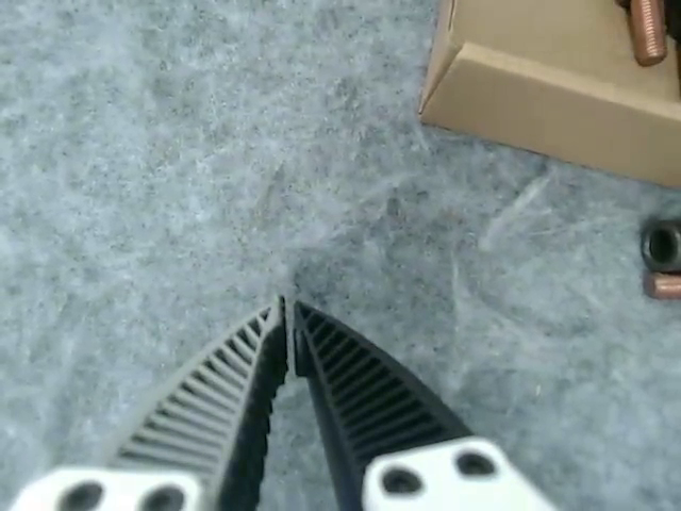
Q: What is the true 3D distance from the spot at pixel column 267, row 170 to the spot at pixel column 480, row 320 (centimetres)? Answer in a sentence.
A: The distance of the spot at pixel column 267, row 170 from the spot at pixel column 480, row 320 is about 8.7cm.
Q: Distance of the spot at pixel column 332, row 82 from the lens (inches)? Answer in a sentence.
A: The spot at pixel column 332, row 82 has a depth from the camera of 6.9in.
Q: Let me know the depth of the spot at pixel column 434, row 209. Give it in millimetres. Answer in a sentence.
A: Looking through the camera, the spot at pixel column 434, row 209 is about 167mm away.
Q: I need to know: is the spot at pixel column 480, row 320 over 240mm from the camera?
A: Nope
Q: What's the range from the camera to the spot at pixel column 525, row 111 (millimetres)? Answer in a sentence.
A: From the lens, the spot at pixel column 525, row 111 is about 155mm away.
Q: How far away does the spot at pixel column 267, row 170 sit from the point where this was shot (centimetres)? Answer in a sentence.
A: The distance from the camera to the spot at pixel column 267, row 170 is 16.5cm.
